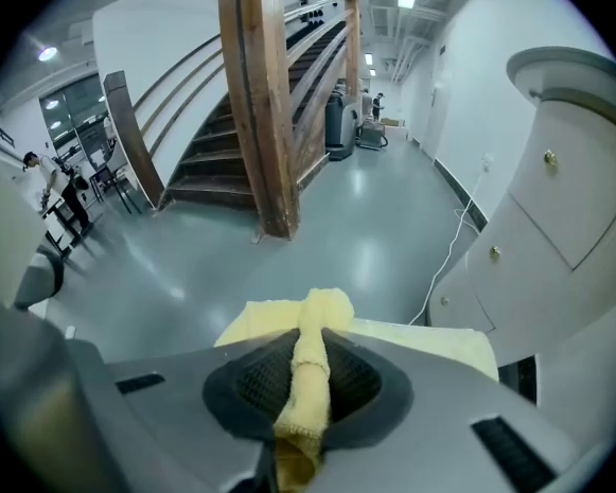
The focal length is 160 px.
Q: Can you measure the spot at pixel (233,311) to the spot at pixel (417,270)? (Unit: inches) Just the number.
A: 31.9
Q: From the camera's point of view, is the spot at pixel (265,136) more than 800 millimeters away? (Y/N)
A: N
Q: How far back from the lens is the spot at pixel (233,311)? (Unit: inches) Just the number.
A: 22.4
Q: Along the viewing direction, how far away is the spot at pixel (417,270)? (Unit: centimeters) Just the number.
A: 64.0
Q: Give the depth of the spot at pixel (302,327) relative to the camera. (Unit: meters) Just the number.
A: 0.105
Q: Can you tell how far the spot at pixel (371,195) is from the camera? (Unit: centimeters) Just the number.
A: 111.3
